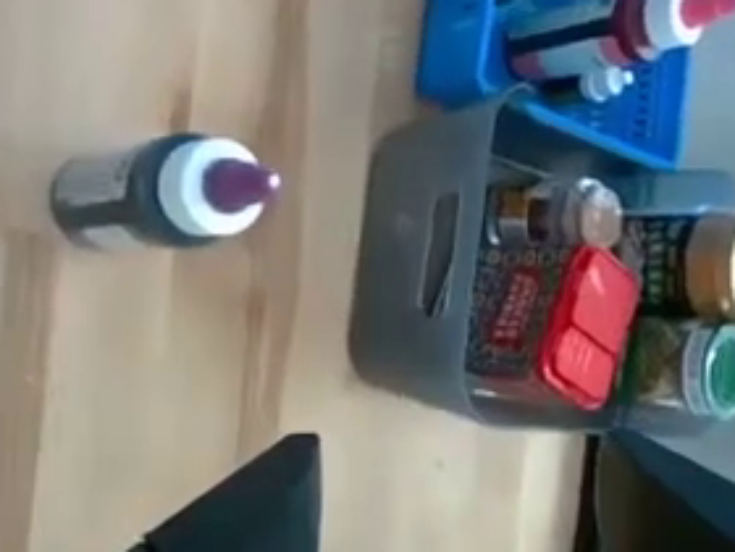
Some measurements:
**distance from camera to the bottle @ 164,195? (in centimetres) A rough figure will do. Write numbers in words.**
twenty-four centimetres

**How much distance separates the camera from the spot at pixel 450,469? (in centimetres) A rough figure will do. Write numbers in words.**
forty-three centimetres

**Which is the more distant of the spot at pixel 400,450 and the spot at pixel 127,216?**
the spot at pixel 400,450

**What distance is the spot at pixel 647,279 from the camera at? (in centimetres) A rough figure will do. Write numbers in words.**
forty-one centimetres

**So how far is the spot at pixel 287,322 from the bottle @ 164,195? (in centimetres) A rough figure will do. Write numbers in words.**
thirteen centimetres

